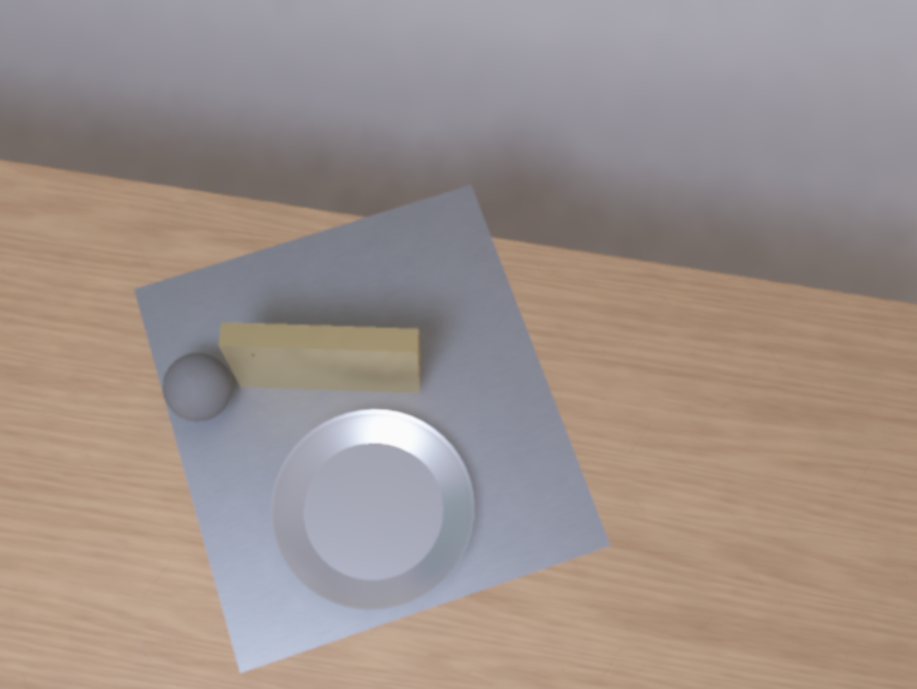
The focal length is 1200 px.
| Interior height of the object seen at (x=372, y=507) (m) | 0.013 m |
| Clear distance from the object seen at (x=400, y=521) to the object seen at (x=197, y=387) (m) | 0.076 m |
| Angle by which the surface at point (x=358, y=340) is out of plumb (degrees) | 90 deg |
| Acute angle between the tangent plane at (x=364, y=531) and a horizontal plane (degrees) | 0 deg |
